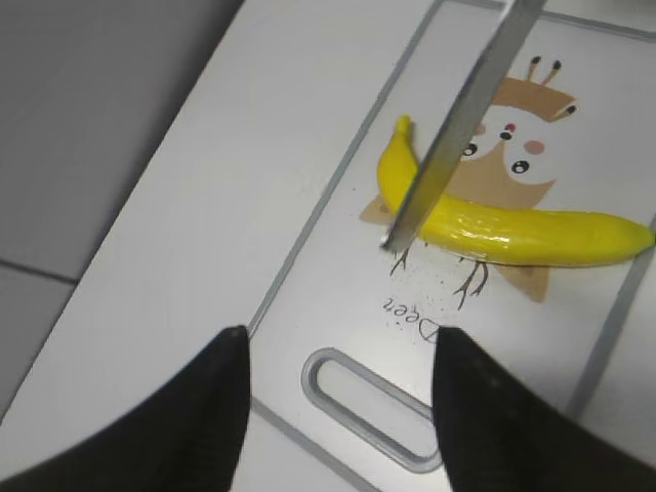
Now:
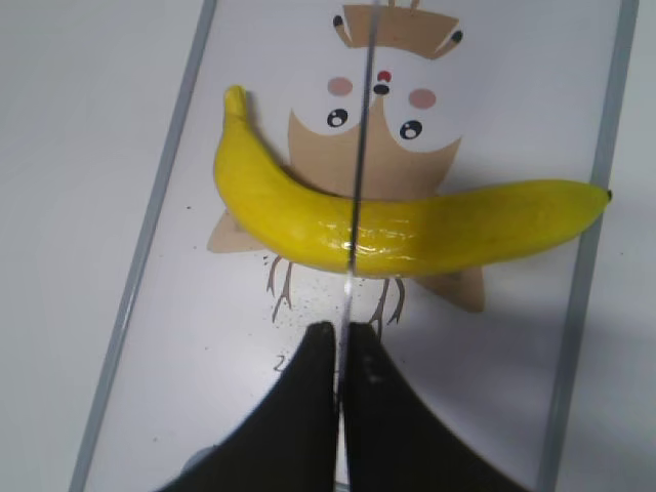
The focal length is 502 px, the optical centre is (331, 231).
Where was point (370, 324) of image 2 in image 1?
[457, 293]
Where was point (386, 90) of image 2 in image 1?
[509, 137]
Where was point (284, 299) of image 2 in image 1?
[401, 262]
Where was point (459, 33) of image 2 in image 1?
[573, 107]
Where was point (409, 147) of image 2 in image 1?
[516, 178]
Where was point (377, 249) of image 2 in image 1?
[473, 234]
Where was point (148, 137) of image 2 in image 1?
[338, 140]
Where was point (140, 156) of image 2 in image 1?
[330, 151]
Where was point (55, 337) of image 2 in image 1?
[248, 254]
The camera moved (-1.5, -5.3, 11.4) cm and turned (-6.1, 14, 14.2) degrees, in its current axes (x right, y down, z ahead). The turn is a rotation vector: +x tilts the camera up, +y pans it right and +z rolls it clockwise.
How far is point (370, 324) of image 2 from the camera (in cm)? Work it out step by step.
Match in image 1: (457, 293)
Lens distortion: small
Corrected for the turn = (457, 293) rotated by (6.1, -14, -14.2) degrees = (337, 222)
Shift in y = 222 - 324 = -102 px
Pixels from centre = 222 - 231 = -9 px
Depth = (focal length × move down - pixels from centre × move ahead) / shift = (502 × (-5.3) - (-9) × 11.4) / (-102) = (-2660.6 - (-102.6)) / (-102) = -2558 / (-102) = 25.1 cm
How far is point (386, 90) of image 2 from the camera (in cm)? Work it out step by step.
Match in image 1: (509, 137)
Lens distortion: small
Corrected for the turn = (509, 137) rotated by (6.1, -14, -14.2) degrees = (350, 61)
Shift in x = 350 - 386 = -36 px
Pixels from centre = 350 - 331 = 19 px
Depth = (focal length × move right - pixels from centre × move ahead) / shift = (502 × (-1.5) - 19 × 11.4) / (-36) = (-753 - 216.6) / (-36) = -969.6 / (-36) = 26.9 cm
